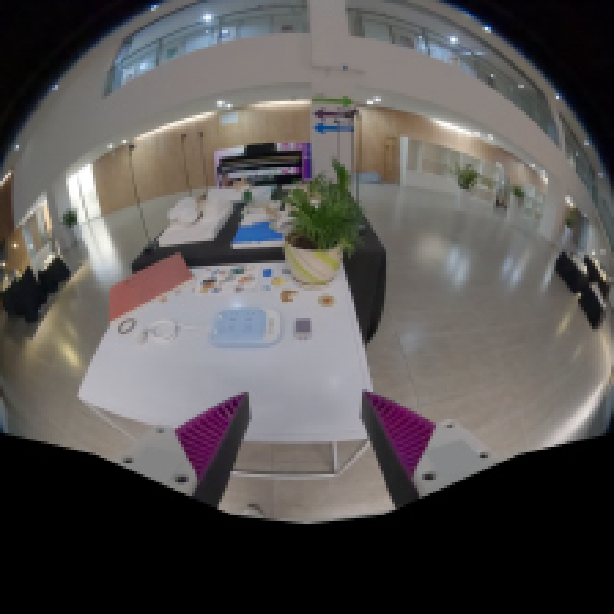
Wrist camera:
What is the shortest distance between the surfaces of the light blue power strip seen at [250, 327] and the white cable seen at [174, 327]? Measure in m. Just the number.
0.109
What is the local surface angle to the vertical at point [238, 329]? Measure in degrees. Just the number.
83
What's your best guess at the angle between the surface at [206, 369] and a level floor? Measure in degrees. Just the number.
0
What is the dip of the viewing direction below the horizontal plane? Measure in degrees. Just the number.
41
